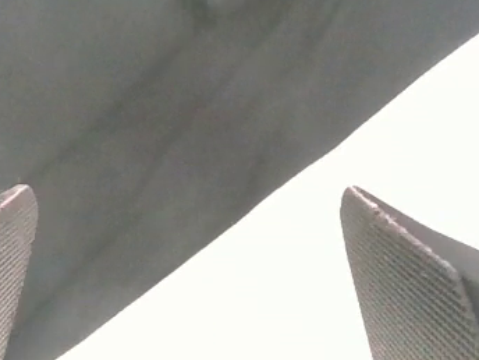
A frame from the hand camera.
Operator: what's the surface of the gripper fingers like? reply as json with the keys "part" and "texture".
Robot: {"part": "gripper fingers", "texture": "finely ridged"}
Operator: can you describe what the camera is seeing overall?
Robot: a dark grey, fabric-looking material with soft creases fills the upper left, and its edge runs diagonally across the view. the rest is a very bright, plain white area. two gripper fingers poke in from the left and right sides.
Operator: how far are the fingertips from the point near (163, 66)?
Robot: 21.3 centimetres
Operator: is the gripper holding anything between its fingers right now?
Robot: no, the fingers are open
